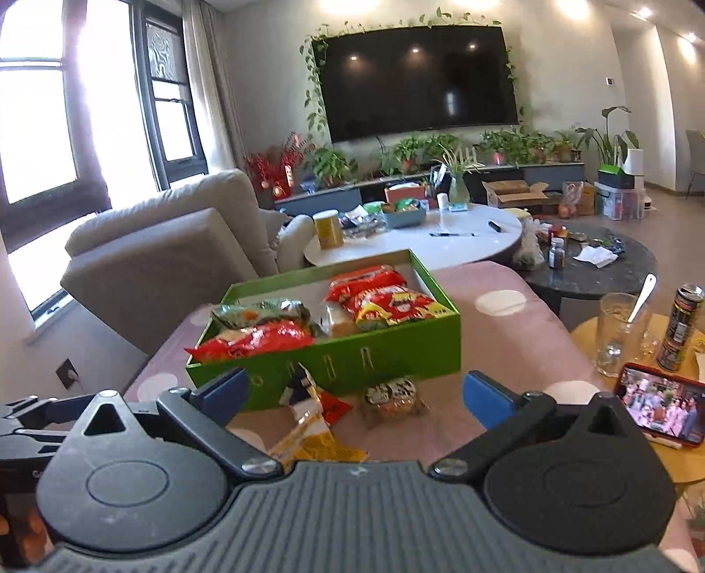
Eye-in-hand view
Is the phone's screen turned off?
No, the phone's screen is showing a picture.
Of the yellow can at <328, 229> and the white table at <440, 247>, which one is farther from the camera?
yellow can
Given point <190, 280> and point <307, 174>, return the one closer to the camera.
point <190, 280>
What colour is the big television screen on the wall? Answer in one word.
Black
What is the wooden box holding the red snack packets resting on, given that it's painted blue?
The box is green, not blue.
